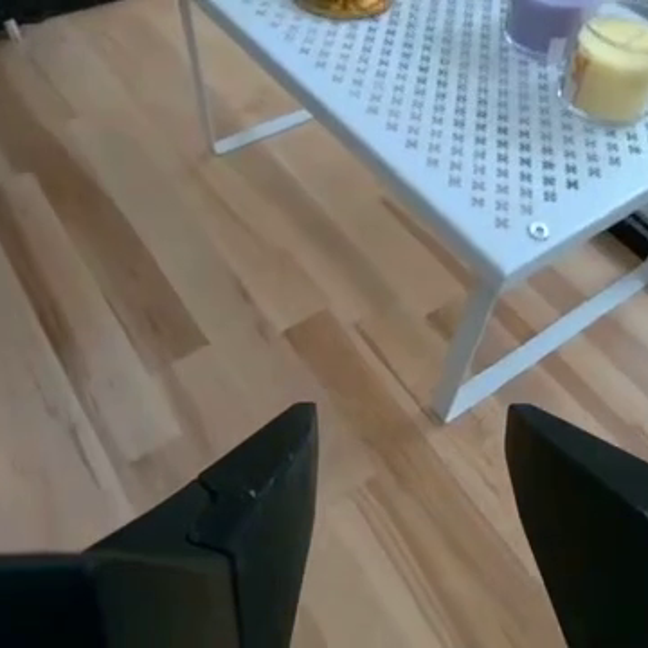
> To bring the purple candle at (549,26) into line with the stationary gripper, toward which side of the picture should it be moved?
left
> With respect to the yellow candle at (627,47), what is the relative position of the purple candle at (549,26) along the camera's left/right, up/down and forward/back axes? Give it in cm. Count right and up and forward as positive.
(-2.1, +3.5, +4.9)
